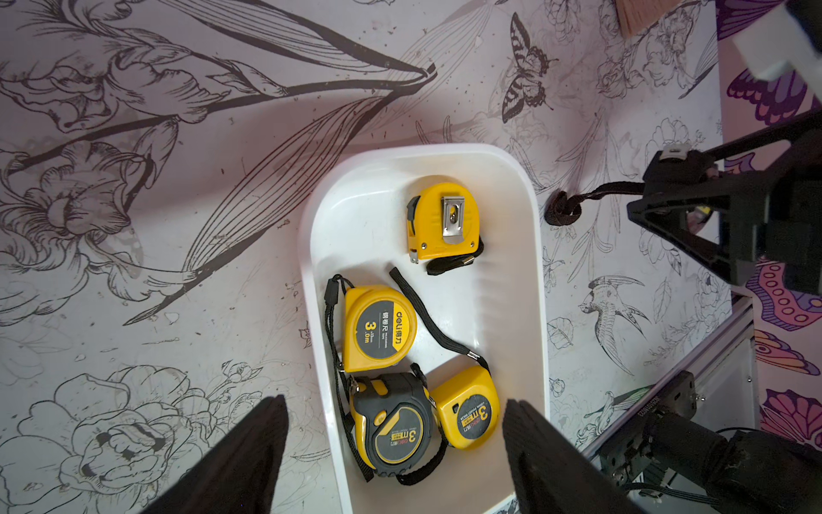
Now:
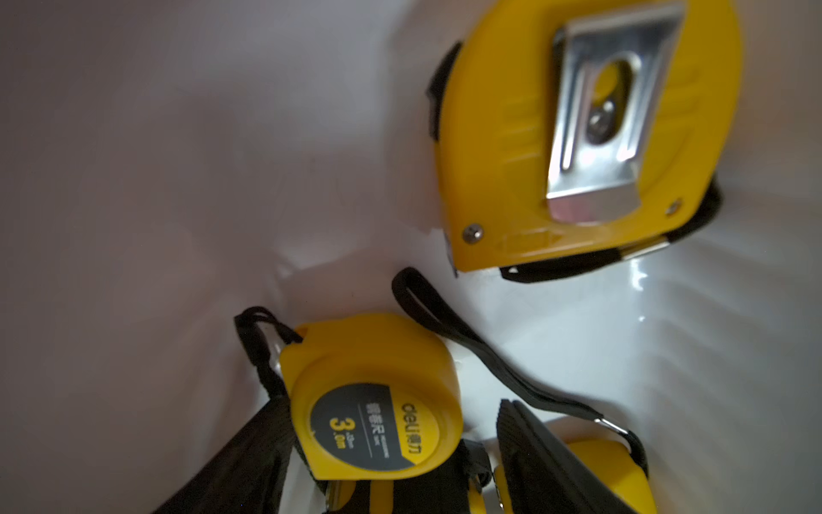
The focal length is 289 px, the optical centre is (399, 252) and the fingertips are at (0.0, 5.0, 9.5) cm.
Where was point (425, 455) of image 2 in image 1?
[402, 344]
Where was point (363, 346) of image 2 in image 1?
[384, 288]
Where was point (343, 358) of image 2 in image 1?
[378, 292]
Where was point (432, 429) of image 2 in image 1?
[407, 326]
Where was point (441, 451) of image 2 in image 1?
[409, 340]
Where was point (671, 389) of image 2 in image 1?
[488, 324]
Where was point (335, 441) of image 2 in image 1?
[364, 337]
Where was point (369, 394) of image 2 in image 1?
[385, 307]
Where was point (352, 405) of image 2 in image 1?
[377, 313]
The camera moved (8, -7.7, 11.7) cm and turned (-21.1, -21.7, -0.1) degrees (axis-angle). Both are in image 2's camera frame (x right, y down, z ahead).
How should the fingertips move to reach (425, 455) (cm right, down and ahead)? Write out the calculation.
Match in image 1: (402, 344)
Lens distortion: small
Corrected for the turn = (402, 344) rotated by (21.1, 21.7, 0.1) degrees = (516, 236)
Shift in y = 236 - 455 = -219 px
Pixels from centre = 236 - 252 = -16 px
Depth = (focal length * move down - pixels from centre * move ahead) / shift = (289 * (-7.7) - (-16) * 11.7) / (-219) = (-2225.3 - (-187.2)) / (-219) = -2038.1 / (-219) = 9.3 cm
Right of the camera ≈ 0.9 cm
Down from the camera ≈ 6.1 cm
Offset = (right, down, depth) - fingertips = (0.9, 6.1, 9.3) - (0.0, 5.0, 9.5) = (0.9, 1.1, -0.2) cm
Between the fingers? yes
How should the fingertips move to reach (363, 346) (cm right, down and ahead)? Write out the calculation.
Match in image 1: (384, 288)
Lens distortion: small
Corrected for the turn = (384, 288) rotated by (21.1, 21.7, 0.1) degrees = (499, 178)
Shift in y = 178 - 346 = -168 px
Pixels from centre = 178 - 252 = -74 px
Depth = (focal length * move down - pixels from centre * move ahead) / shift = (289 * (-7.7) - (-74) * 11.7) / (-168) = (-2225.3 - (-865.8)) / (-168) = -1359.5 / (-168) = 8.1 cm
Right of the camera = (x - centre x) * depth / focal length = (363 - 399) * 8.1 / 289 = -1.0 cm
Down from the camera = (y - centre y) * depth / focal length = (346 - 252) * 8.1 / 289 = 2.6 cm
Offset = (right, down, depth) - fingertips = (-1.0, 2.6, 8.1) - (0.0, 5.0, 9.5) = (-1.0, -2.4, -1.4) cm
Between the fingers? no
